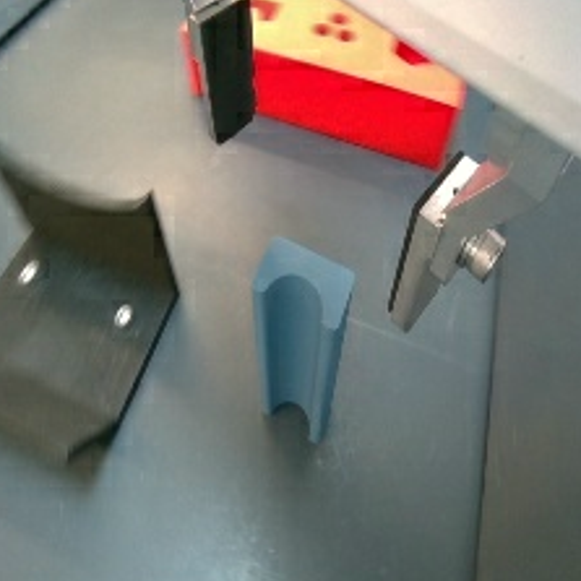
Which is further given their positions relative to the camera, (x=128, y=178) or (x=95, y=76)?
(x=95, y=76)

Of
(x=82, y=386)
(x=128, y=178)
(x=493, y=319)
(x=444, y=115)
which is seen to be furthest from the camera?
(x=128, y=178)

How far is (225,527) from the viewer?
22.1 cm

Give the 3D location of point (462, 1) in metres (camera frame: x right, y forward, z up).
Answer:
(0.029, 0.066, 0.036)

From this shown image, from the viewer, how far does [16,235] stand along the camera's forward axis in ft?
0.998

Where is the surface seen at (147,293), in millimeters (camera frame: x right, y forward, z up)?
(-97, 276, -1)

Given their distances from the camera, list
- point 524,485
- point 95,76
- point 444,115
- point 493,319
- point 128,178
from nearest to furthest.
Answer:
point 524,485, point 493,319, point 444,115, point 128,178, point 95,76

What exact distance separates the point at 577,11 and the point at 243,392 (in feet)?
0.731

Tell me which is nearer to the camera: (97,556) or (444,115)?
(97,556)

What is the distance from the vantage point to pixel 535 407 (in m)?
0.221

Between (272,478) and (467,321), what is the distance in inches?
6.01

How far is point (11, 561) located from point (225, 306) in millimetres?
156

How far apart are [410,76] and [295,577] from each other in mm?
271

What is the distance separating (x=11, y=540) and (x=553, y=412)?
0.955ft

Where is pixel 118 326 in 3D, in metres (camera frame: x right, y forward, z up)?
(-0.112, 0.264, -0.018)

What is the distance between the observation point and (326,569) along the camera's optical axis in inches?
8.37

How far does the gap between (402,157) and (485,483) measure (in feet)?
0.664

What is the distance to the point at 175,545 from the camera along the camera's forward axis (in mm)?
217

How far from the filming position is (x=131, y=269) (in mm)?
274

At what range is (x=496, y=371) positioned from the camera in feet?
0.822

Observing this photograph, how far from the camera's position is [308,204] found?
1.051 feet

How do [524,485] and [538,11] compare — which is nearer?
[538,11]

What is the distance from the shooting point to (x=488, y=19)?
0.064 m
